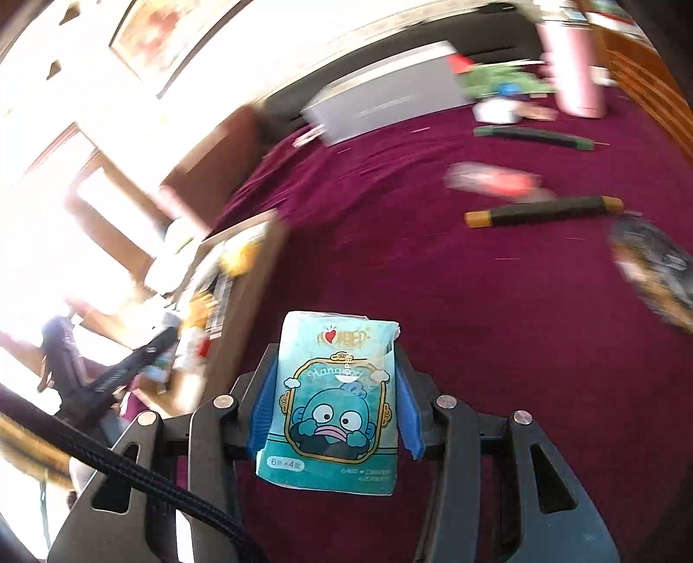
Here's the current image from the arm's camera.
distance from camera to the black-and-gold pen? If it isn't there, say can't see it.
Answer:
17.1 cm.
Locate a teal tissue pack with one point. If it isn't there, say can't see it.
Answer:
(331,399)
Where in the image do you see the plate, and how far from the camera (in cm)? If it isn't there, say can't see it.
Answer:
can't see it
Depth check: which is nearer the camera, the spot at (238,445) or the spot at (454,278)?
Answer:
The spot at (238,445).
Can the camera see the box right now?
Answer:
Yes.
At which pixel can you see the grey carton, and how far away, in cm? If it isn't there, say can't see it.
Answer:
(381,104), 37.1 cm
